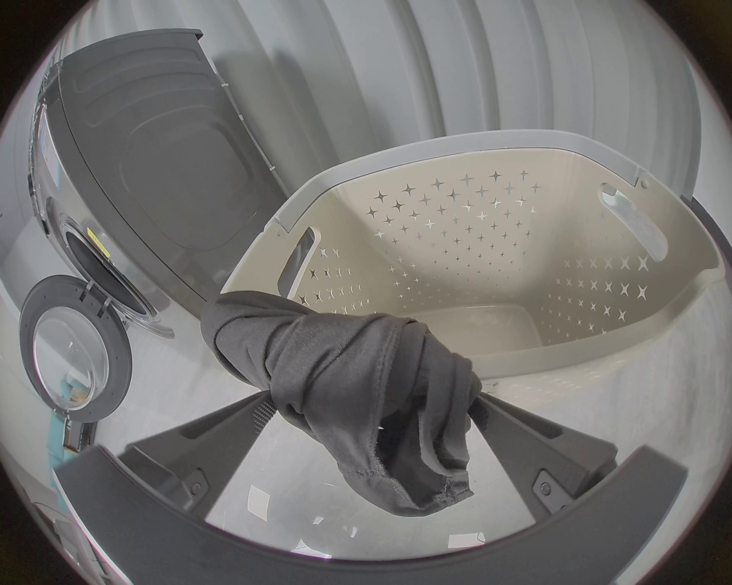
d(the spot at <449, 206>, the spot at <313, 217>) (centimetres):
18.9
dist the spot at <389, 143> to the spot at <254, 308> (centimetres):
63.5
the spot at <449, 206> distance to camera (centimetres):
25.8
